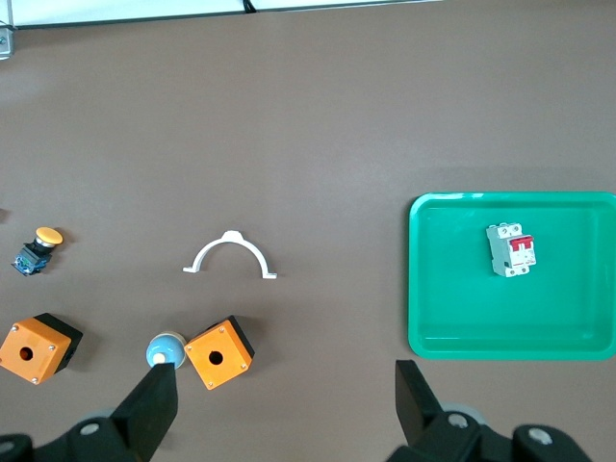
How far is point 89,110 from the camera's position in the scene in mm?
616

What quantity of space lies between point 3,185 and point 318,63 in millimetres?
569

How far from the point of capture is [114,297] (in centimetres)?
63.0

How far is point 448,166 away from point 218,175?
37.5 centimetres

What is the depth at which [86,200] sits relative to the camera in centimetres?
62.3

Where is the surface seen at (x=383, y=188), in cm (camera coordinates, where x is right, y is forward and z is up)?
(11.9, 60.6, 7.2)

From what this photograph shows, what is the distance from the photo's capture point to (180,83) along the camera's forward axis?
609 mm

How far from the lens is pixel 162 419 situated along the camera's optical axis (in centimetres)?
13.5

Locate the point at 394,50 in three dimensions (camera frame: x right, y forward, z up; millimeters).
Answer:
(135, 595, 292)

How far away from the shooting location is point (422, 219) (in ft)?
1.980

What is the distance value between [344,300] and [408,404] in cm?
49.2

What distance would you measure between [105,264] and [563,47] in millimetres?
827

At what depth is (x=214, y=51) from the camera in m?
0.605

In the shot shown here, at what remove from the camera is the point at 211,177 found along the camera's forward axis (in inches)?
24.19
